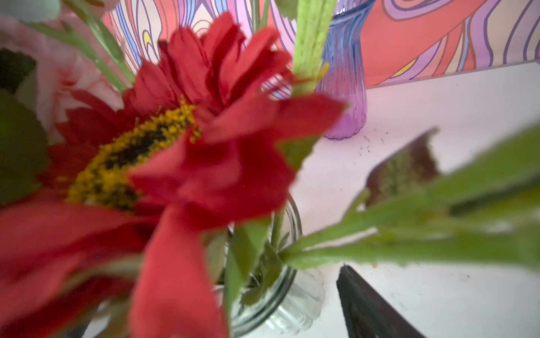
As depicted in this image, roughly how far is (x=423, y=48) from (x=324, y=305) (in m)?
0.52

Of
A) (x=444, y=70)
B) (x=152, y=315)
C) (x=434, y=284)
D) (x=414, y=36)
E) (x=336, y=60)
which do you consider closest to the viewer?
(x=152, y=315)

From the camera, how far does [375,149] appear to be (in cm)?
36.4

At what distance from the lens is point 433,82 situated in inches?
16.15

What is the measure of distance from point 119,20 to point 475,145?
834 mm

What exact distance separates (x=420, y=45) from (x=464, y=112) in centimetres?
16.5

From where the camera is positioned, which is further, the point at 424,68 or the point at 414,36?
the point at 424,68

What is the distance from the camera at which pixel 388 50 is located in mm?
428

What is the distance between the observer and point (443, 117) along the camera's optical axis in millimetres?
357

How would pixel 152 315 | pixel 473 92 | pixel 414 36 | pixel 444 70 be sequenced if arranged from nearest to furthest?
pixel 152 315
pixel 473 92
pixel 414 36
pixel 444 70

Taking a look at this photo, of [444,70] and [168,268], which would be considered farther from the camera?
[444,70]

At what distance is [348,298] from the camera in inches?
3.38

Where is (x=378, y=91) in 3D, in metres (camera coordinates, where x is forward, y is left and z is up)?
(0.449, -0.285, 0.172)

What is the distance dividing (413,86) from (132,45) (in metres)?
0.75

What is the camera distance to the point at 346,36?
262 mm

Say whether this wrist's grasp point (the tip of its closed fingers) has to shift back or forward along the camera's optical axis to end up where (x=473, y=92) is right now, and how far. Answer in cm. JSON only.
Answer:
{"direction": "forward", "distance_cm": 27.2}

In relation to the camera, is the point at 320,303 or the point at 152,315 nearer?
the point at 152,315

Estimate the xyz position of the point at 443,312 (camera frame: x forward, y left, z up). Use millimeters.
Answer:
(218, -214, -155)

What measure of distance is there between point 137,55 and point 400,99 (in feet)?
2.40

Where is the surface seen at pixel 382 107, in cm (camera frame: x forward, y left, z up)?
(41.8, -27.4, 12.7)

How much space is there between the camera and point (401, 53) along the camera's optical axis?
0.43 metres

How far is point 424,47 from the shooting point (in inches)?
16.14

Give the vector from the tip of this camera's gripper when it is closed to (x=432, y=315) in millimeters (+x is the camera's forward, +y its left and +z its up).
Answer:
(124, -203, -108)

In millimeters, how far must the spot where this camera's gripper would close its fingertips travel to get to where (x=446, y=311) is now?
270

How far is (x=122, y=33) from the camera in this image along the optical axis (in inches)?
21.25

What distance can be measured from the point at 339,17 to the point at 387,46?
0.27 meters

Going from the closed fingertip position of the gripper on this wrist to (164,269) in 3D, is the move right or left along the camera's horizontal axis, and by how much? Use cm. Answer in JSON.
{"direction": "left", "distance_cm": 2.4}
